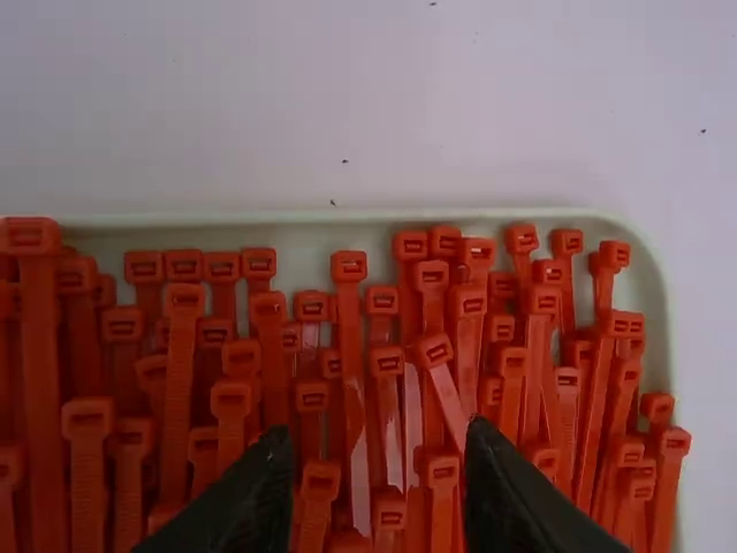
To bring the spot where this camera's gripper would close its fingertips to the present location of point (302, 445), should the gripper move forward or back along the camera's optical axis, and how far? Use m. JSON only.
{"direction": "forward", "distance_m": 0.024}

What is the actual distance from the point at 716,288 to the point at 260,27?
19.1cm

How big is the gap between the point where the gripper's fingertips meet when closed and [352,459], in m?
0.029

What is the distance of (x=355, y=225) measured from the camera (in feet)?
0.422

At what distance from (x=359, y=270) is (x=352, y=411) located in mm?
38

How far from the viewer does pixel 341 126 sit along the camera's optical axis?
0.136 m

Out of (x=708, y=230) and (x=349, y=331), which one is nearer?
(x=349, y=331)

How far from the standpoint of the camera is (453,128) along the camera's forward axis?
146 millimetres

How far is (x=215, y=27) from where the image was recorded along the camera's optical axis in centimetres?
12.6

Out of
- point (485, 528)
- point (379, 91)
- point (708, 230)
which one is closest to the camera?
point (485, 528)

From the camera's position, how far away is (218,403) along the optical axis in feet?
0.356

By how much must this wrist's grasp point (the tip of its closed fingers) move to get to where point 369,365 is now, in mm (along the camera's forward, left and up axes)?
(29, 3, 11)

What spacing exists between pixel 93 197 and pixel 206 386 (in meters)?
0.057

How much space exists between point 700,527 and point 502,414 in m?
0.112

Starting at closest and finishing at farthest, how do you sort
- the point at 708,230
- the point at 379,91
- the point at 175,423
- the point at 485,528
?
the point at 485,528 → the point at 175,423 → the point at 379,91 → the point at 708,230

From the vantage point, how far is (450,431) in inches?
4.92

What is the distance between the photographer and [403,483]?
0.406 feet

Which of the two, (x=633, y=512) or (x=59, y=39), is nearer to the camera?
(x=59, y=39)

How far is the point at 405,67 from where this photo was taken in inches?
5.61

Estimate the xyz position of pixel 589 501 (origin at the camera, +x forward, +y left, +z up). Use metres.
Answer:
(0.142, -0.067, -0.071)

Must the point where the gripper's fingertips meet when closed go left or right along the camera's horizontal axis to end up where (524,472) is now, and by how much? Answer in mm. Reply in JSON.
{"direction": "right", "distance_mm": 22}

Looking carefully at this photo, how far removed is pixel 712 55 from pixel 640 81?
0.040 metres

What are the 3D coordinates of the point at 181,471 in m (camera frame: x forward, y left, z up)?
(0.108, 0.048, -0.046)

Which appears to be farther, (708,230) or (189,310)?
(708,230)

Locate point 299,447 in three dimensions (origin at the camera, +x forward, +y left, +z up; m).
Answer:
(0.119, 0.021, -0.044)

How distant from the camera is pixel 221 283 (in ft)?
0.387

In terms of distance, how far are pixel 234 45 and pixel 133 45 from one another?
0.086 ft
